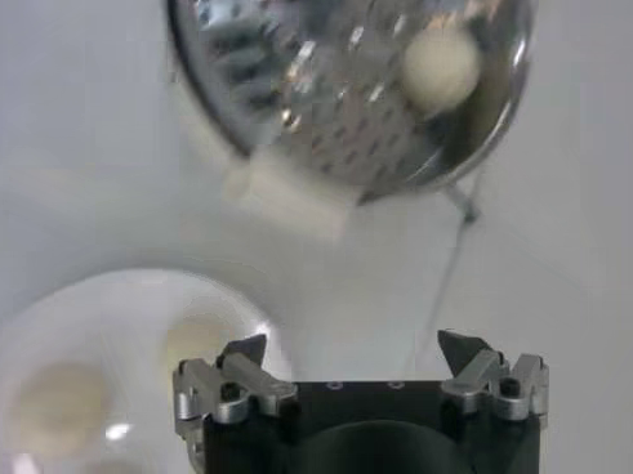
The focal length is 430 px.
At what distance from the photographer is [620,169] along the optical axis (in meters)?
0.71

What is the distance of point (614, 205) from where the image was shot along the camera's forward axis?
2.316 ft

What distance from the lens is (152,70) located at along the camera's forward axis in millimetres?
447

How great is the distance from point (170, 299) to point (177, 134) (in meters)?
0.17

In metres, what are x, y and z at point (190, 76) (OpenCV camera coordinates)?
(-0.091, -0.116, 0.315)

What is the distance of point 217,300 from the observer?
0.45 m

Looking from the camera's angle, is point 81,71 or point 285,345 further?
point 285,345

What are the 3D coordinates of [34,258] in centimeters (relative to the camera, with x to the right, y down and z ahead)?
(-26.1, 2.0, 40.6)

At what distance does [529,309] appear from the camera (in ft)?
2.14

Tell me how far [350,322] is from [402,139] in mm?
247

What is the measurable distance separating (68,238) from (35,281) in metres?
0.05

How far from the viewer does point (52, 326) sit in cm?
40.3

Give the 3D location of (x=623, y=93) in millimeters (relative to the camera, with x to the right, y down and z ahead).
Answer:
(512, -240, 686)

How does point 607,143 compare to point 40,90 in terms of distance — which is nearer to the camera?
point 40,90

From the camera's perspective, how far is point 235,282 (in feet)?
1.57

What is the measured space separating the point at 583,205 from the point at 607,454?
44.2 cm

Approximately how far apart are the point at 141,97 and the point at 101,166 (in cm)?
8.1

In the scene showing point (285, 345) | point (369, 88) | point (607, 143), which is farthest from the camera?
point (607, 143)

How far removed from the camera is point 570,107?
656mm

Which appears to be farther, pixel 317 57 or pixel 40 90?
pixel 40 90

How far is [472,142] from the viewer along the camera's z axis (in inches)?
13.98

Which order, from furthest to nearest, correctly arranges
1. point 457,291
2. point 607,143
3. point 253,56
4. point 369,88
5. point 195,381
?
point 607,143
point 457,291
point 369,88
point 253,56
point 195,381

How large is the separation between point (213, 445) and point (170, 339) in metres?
0.34
